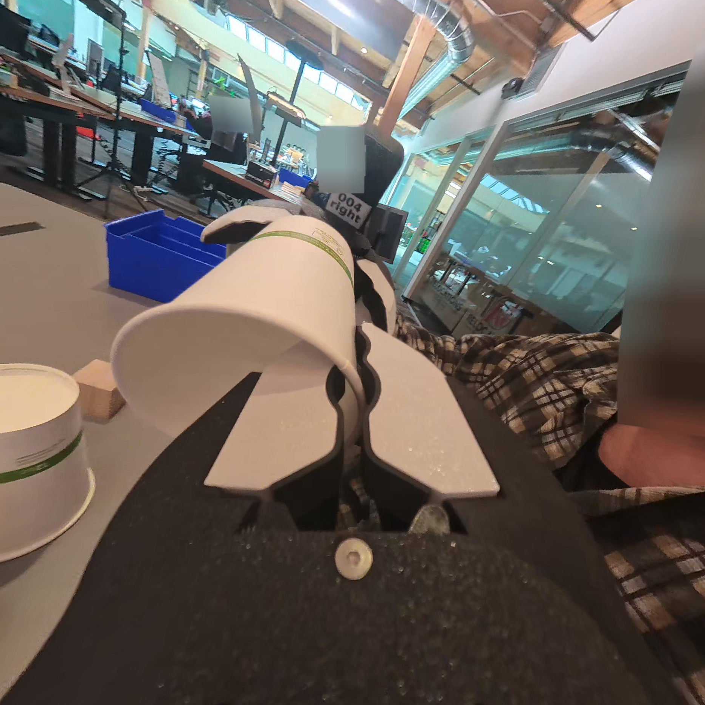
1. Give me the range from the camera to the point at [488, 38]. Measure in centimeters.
That's 311.4 centimeters.
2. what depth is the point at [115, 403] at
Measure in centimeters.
Somewhere near 32.3 centimeters.
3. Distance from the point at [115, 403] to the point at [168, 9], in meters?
About 7.601 meters, straight-line.
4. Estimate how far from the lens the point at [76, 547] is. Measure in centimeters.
Estimated at 23.1 centimeters.
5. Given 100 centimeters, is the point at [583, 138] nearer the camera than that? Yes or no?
No
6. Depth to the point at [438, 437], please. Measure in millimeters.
Close to 75 millimeters.
